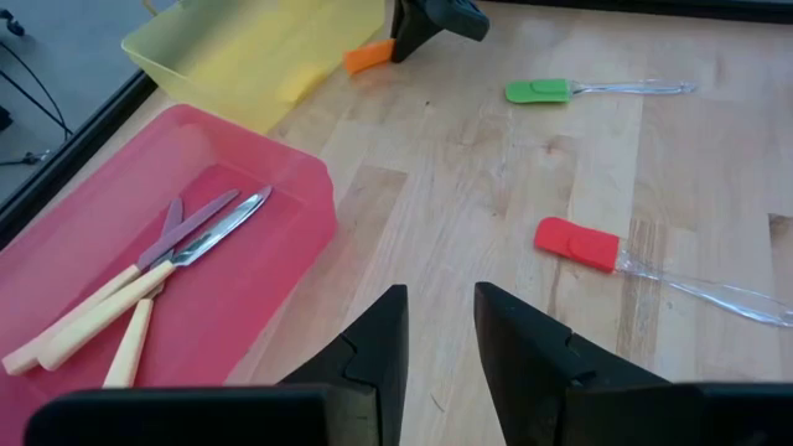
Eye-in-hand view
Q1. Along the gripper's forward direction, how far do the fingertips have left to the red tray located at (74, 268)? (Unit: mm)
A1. 206mm in the pointing direction.

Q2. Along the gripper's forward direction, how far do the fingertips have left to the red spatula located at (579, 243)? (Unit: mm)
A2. 187mm in the pointing direction.

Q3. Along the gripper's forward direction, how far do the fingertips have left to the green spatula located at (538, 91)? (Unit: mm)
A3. 321mm in the pointing direction.

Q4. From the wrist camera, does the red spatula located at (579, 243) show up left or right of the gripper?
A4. Confirmed: right.

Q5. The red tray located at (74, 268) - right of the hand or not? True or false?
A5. false

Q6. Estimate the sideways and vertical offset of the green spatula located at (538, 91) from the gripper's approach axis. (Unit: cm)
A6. It's 12.5cm to the right and 4.7cm up.

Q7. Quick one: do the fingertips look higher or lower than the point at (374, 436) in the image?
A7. In the image, the fingertips appear higher than the point at (374, 436).

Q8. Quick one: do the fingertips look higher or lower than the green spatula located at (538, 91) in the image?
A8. The fingertips are lower in the image.

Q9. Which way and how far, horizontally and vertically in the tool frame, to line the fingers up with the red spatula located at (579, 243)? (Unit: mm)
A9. Shift 126mm to the right and 61mm down.

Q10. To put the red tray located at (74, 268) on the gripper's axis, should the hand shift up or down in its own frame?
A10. Shift down.

